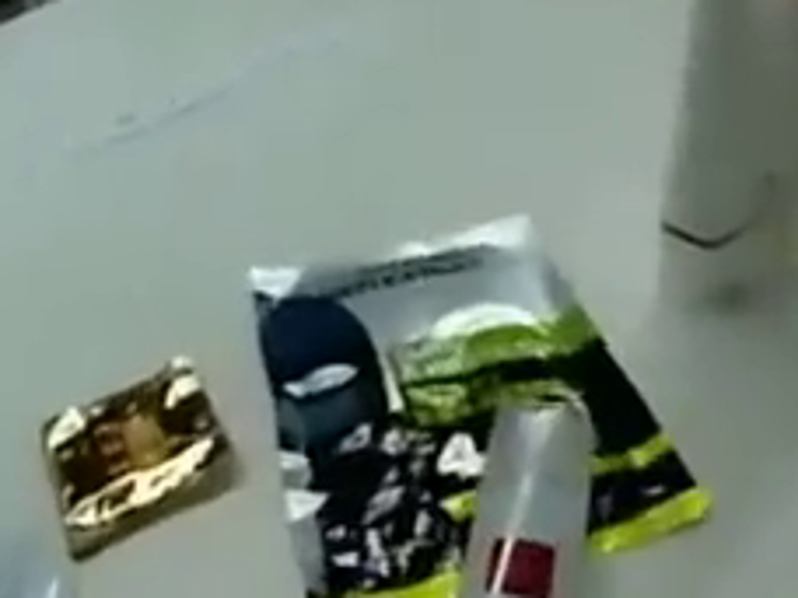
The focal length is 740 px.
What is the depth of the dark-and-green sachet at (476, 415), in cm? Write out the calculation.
Real size ≈ 11.8 cm
Edge pixels: (281, 456), (631, 383)
Apparent size = √((631 − 281)² + (456 − 383)²) = 358 px
Depth = focal length × real size ÷ apparent size = 740 × 11.8 ÷ 358 = 24.4 cm
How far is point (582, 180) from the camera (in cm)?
34.7
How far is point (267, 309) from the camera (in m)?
0.278
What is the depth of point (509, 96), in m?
0.418
